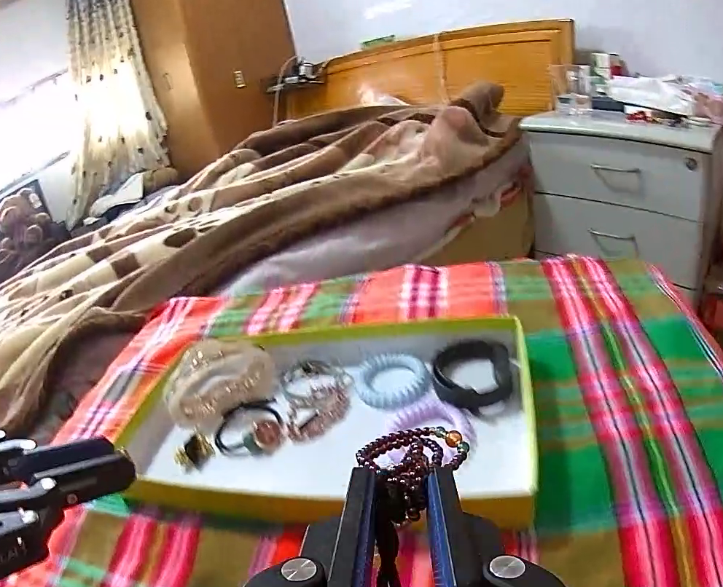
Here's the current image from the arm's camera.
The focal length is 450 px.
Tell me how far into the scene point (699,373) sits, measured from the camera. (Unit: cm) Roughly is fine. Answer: Estimated at 24 centimeters.
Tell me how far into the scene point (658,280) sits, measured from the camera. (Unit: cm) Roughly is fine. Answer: Estimated at 36 centimeters.
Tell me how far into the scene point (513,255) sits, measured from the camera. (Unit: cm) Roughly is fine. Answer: Estimated at 96 centimeters.
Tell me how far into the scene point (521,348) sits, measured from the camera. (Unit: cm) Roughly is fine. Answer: Estimated at 27 centimeters.
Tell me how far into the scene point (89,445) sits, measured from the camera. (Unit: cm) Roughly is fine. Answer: Estimated at 19 centimeters.
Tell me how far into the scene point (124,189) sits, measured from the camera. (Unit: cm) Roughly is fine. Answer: Estimated at 224 centimeters.
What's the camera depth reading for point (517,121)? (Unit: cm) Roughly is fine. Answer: Somewhere near 96 centimeters.
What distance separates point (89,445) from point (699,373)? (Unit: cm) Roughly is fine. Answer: I get 38 centimeters.
